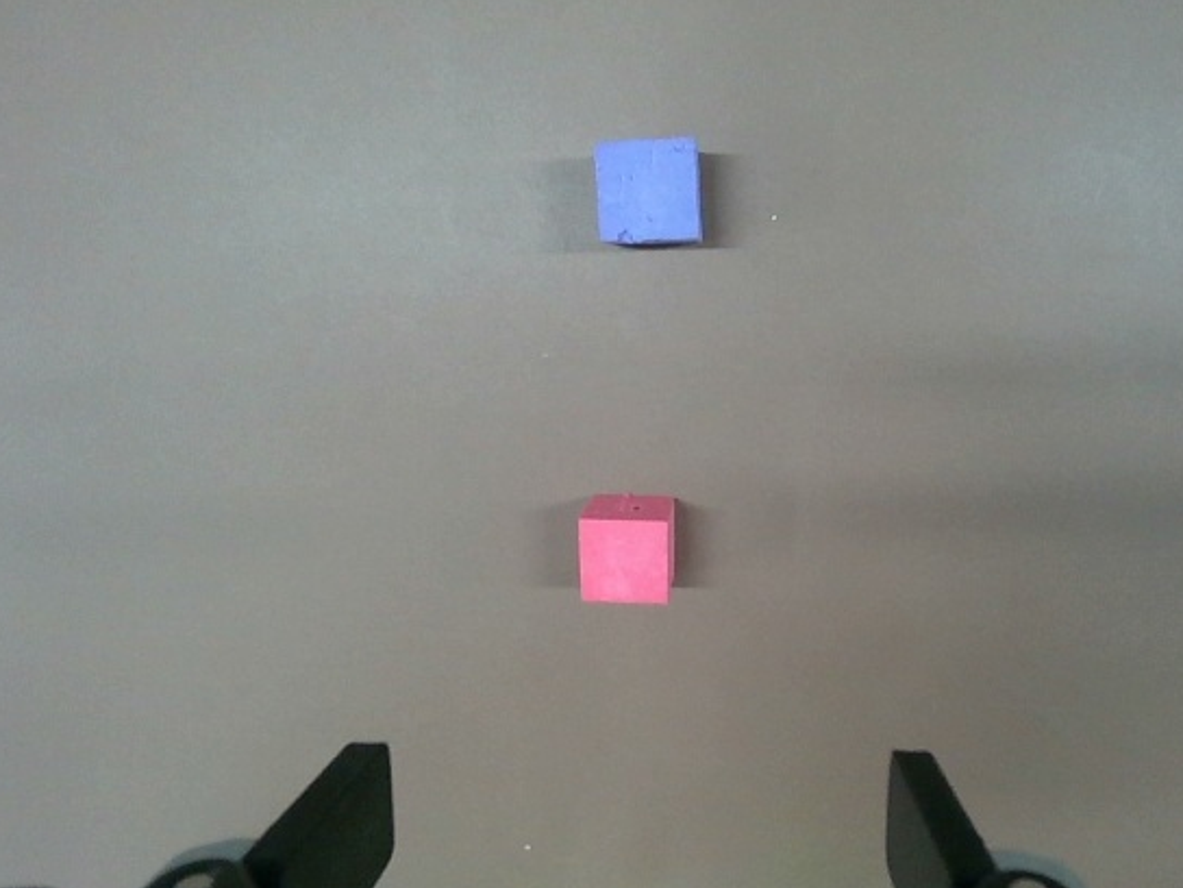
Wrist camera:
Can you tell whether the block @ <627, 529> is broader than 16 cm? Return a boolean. false
